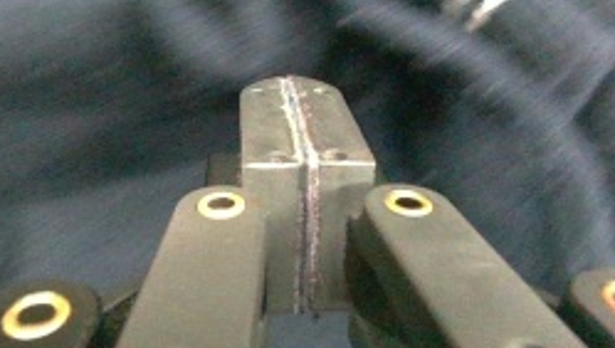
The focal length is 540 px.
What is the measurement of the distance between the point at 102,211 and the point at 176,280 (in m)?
0.106

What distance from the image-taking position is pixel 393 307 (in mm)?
75

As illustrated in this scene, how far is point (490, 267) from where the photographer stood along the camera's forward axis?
7.1cm

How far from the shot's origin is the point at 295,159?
3.65 inches

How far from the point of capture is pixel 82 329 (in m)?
0.061

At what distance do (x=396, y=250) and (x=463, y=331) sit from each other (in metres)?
0.016

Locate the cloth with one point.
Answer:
(500,72)

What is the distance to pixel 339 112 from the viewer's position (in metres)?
0.113

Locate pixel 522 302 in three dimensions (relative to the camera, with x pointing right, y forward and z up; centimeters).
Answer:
(2.5, 6.6, -1.5)

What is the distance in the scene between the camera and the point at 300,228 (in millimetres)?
95

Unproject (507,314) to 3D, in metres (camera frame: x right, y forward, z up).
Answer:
(0.022, 0.063, -0.016)

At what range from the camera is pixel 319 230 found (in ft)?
0.312

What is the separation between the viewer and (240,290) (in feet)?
0.218

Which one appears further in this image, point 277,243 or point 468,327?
point 277,243

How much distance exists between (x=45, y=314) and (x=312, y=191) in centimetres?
4.6
